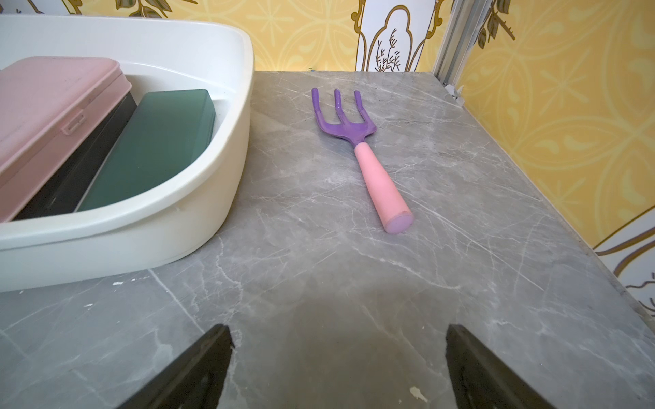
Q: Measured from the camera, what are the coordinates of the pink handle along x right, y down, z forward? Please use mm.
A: (52, 6, 191)
